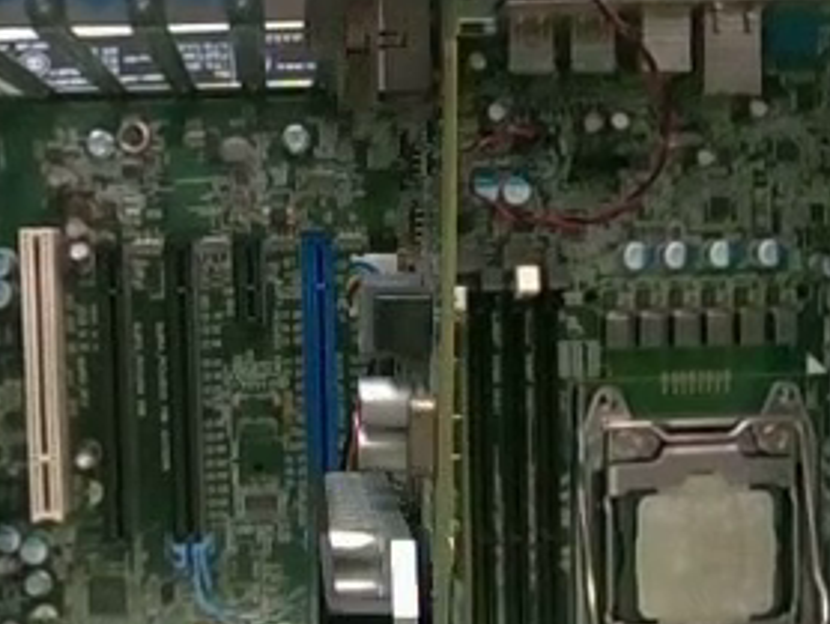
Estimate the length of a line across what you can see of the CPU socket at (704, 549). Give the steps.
True size ≈ 7.6 cm
Edges: (578, 553), (820, 546)
Size in pixels = √((820 - 578)² + (553 - 546)²) = 242 px
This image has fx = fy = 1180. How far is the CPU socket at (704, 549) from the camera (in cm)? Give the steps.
Distance = focal length · true size / size in pixels = 1180 · 7.6 / 242 = 37.1 cm
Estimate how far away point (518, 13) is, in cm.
33.1
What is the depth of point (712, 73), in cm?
32.9
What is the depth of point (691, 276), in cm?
35.9
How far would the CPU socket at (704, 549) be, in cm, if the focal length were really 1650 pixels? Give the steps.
Distance = focal length · true size / size in pixels = 1650 · 7.6 / 242 = 51.8 cm
